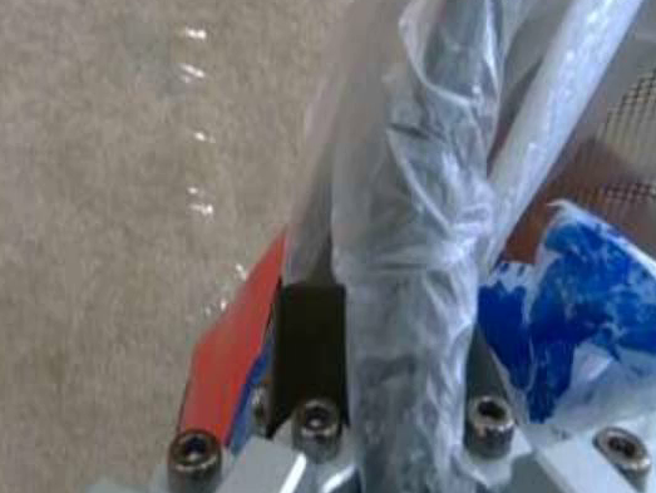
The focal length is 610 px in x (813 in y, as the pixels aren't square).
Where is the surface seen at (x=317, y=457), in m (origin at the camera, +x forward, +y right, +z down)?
(0.101, -0.002, 0.026)

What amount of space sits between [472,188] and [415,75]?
0.071 ft

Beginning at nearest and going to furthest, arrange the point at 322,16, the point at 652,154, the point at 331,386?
the point at 331,386 < the point at 652,154 < the point at 322,16

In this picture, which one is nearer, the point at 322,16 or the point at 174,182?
the point at 174,182

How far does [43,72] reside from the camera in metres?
0.513

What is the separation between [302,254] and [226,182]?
0.415 metres

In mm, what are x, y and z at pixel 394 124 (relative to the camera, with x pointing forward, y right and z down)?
(126, 13, -18)

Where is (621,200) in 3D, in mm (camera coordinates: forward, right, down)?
(246, 115, -14)

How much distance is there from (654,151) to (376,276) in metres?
0.171

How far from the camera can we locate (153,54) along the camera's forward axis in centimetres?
56.4

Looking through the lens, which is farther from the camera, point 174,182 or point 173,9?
point 173,9

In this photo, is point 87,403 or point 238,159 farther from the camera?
point 238,159

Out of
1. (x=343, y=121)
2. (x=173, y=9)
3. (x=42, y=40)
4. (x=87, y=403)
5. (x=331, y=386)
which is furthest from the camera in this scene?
(x=173, y=9)

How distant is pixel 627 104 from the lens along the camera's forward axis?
0.235 m

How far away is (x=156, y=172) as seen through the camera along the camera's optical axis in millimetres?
518

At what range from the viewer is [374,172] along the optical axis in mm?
125

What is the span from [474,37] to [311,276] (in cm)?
5.1

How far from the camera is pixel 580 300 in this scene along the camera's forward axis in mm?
168

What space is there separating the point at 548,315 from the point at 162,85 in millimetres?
456

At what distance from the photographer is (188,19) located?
59.7 cm

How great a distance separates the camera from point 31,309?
43.5cm

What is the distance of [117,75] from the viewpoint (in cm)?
54.0
